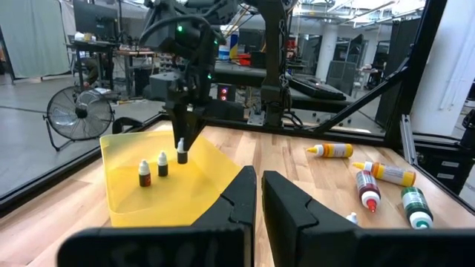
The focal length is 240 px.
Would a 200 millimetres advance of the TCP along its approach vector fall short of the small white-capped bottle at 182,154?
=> yes
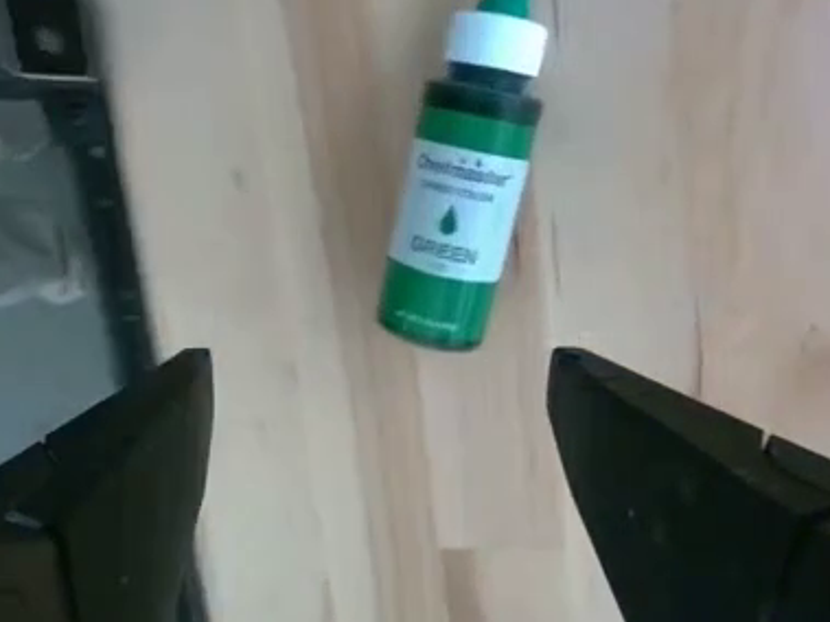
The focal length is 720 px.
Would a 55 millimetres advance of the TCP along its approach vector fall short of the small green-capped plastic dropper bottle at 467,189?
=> yes
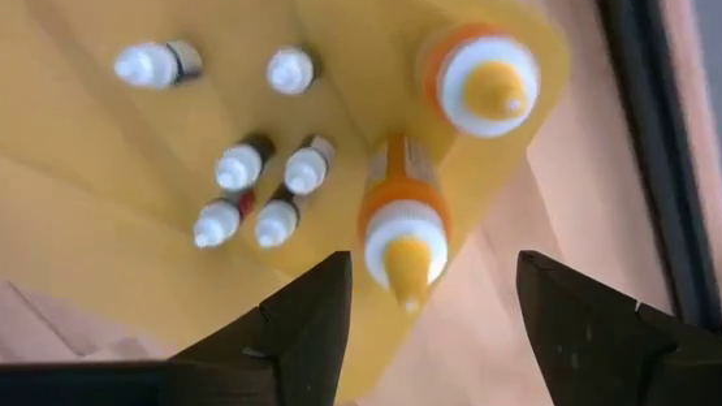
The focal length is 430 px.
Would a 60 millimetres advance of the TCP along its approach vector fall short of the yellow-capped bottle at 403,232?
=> no
